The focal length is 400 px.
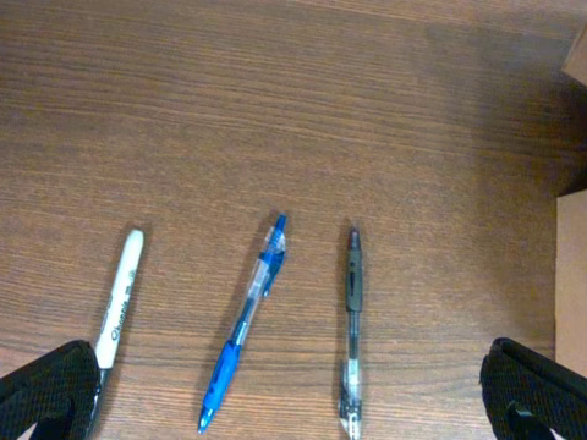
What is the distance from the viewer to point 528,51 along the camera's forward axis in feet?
1.01

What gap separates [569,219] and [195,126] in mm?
271

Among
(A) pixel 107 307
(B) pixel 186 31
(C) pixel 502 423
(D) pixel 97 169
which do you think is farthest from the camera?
(B) pixel 186 31

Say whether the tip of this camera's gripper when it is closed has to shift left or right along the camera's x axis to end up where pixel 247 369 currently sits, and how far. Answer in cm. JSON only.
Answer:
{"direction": "left", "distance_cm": 3.0}

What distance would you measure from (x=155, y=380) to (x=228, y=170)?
145mm

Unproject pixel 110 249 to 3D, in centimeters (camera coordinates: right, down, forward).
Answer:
(-12.0, 2.0, 26.2)

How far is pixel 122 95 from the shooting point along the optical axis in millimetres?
279

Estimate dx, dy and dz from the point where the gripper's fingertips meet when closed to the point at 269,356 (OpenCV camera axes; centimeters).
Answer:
(-1.5, 5.5, 16.3)

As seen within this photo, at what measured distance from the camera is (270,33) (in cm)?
29.4

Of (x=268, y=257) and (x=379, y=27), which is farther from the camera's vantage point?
(x=379, y=27)

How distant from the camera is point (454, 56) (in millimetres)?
303

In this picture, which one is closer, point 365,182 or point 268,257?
point 268,257

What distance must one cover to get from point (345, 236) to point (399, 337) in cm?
7.7

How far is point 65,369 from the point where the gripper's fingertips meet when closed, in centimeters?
4.9

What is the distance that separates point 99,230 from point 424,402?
244 millimetres

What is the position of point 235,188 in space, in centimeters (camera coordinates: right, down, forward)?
(-4.0, -2.1, 27.4)

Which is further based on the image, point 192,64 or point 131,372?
point 192,64

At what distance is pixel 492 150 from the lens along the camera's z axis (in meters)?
0.29

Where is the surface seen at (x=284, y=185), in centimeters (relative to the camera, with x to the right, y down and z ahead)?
(-0.6, -2.4, 27.7)

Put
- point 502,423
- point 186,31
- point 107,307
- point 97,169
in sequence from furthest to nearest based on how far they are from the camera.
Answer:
point 186,31, point 97,169, point 107,307, point 502,423

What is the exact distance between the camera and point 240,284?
0.26 m

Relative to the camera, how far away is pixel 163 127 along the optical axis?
0.28 m

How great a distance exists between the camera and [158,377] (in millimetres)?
251

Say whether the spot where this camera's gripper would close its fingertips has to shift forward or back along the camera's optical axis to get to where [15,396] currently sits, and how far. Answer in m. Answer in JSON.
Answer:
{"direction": "back", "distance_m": 0.026}

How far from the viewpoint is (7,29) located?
0.28 m

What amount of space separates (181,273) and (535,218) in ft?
0.83

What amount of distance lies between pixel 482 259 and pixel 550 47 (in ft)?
0.60
